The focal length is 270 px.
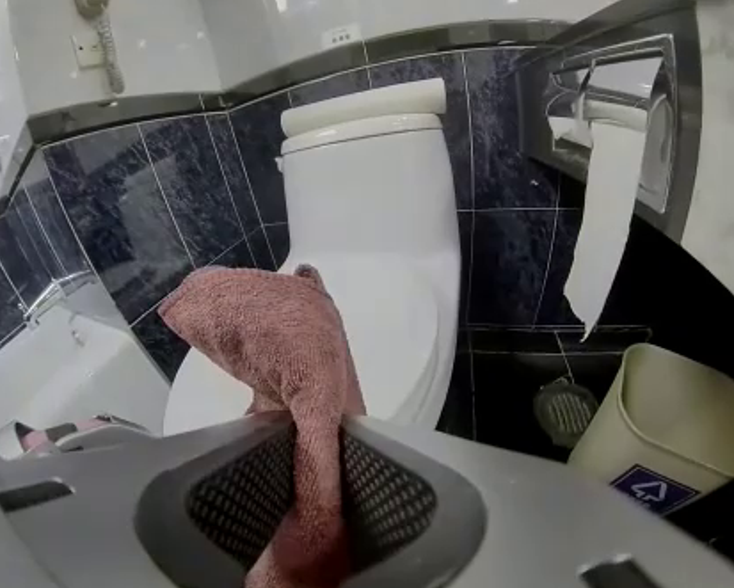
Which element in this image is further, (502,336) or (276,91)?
(502,336)

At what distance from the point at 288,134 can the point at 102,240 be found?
51.4 cm

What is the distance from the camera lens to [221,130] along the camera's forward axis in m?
0.64

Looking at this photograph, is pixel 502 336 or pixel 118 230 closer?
pixel 118 230

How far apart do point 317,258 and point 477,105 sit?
54.1cm

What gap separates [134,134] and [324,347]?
2.189ft

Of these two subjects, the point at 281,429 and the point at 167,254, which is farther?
the point at 167,254

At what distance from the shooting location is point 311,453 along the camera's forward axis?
91mm

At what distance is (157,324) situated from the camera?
1.651 feet

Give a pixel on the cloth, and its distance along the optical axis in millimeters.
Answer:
(283, 350), 99 millimeters

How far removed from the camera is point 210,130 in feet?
1.98

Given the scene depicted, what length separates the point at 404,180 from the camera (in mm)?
512

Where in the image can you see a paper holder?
[614,96]

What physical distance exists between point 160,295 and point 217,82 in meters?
0.66

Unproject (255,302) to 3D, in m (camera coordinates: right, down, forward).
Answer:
(-0.046, 0.004, 0.104)

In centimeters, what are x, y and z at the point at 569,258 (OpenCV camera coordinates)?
(59.6, -9.5, 71.0)

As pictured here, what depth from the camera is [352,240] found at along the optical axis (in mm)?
601

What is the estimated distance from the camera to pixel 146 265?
469mm

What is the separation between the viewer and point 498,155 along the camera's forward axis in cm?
60.5
